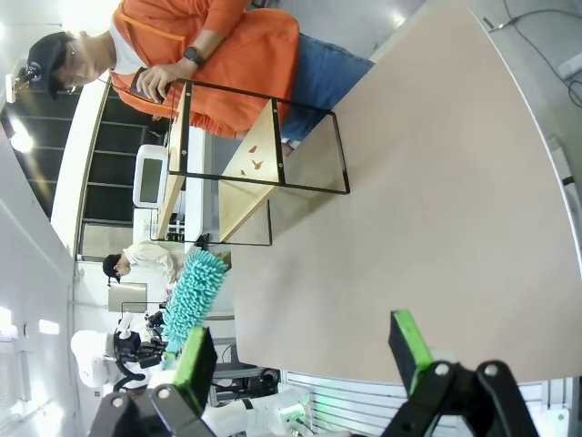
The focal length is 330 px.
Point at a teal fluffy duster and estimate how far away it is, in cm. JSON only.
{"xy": [201, 281], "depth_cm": 74.8}
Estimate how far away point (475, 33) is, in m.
0.381
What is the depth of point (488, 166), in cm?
37.9
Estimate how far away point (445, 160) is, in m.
0.448
